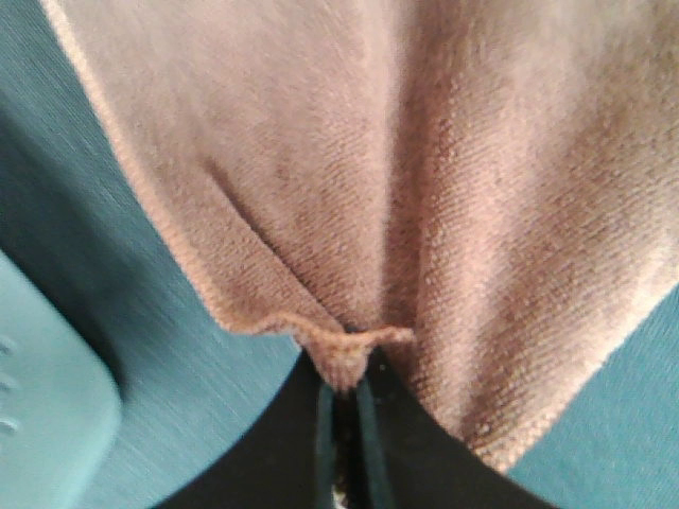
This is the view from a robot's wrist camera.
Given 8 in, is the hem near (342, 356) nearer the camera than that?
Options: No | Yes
Yes
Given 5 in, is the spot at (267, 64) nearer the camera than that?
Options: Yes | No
No
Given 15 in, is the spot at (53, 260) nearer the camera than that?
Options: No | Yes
Yes
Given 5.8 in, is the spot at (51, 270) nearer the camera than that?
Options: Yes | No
No
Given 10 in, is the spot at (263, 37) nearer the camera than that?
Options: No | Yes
Yes
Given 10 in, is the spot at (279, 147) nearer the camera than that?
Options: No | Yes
Yes
